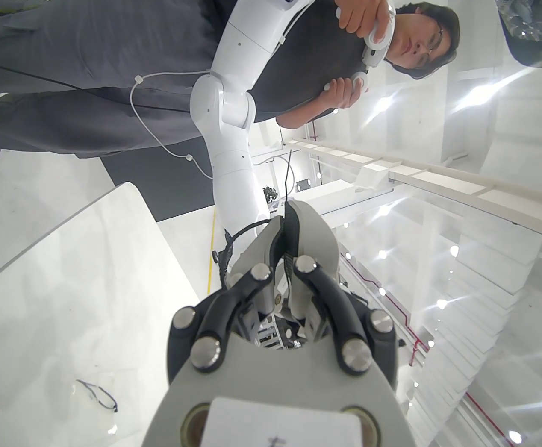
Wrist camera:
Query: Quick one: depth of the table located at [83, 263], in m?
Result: 0.357 meters
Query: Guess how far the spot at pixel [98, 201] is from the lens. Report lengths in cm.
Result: 44.3 centimeters
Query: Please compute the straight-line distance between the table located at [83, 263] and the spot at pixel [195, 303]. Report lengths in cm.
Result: 52.5 centimeters
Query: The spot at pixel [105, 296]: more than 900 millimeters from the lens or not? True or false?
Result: false
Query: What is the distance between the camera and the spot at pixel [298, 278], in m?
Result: 0.086 meters
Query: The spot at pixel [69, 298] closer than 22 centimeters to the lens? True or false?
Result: false
